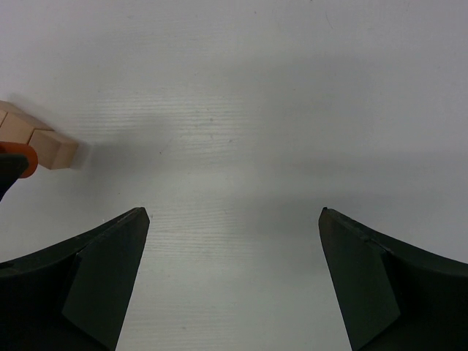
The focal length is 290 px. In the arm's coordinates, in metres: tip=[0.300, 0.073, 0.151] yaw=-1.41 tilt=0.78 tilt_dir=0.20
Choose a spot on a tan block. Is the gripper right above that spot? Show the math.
Tan block: at (55, 149)
Spot straight below the gripper: (238, 183)
Offset right in the image ~ -0.175 m
Offset up in the image ~ 0.037 m
Image right, in the arm's axes = (cos(yaw), sin(yaw)) = (cos(-1.41), sin(-1.41)) = (0.160, -0.987)
Image up, in the arm's axes = (-sin(yaw), cos(yaw)) = (0.987, 0.160)
Move = offset right * image right + offset up * image up = -0.175 * (0.160, -0.987) + 0.037 * (0.987, 0.160) = (0.009, 0.179) m
Target = tip + move = (0.300, 0.073) + (0.009, 0.179) = (0.309, 0.252) m
Distance to move = sqrt(0.009**2 + 0.179**2) = 0.179 m
Lined up (within 0.02 m)? 0.179 >= 0.02, so no
